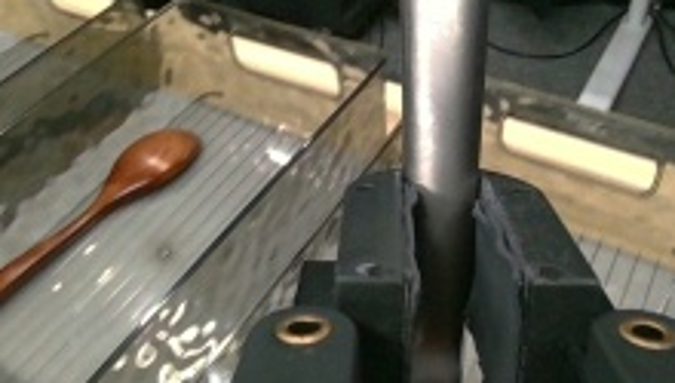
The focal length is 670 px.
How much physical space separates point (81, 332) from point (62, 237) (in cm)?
6.4

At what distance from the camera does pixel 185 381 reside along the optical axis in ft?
0.971

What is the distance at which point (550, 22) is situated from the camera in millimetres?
1632

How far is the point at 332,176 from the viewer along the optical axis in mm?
351

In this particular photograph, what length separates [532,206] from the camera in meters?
0.088

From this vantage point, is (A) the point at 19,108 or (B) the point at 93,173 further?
(B) the point at 93,173

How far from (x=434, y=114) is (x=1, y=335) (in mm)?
338

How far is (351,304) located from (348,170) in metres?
0.292

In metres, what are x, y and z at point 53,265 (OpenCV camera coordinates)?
(-0.160, 0.041, 0.384)

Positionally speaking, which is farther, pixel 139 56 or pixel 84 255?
pixel 139 56

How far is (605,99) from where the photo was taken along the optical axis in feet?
4.560

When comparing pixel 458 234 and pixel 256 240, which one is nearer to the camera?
pixel 458 234

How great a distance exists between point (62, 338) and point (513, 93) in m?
0.262

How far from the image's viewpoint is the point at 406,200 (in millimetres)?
89

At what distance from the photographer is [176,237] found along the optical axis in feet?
1.258

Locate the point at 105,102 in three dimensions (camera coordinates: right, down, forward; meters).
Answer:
(-0.148, -0.058, 0.434)

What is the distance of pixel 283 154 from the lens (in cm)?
41.7
